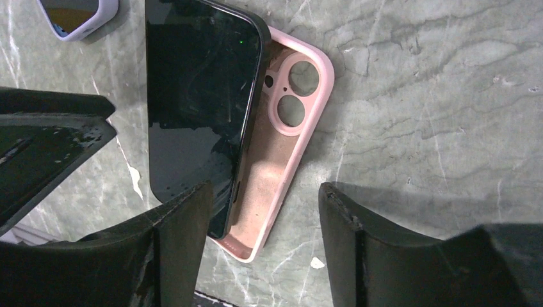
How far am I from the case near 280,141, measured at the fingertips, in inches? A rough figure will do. 1
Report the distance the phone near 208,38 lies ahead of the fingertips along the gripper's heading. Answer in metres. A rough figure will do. 0.04
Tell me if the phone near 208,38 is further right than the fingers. nope
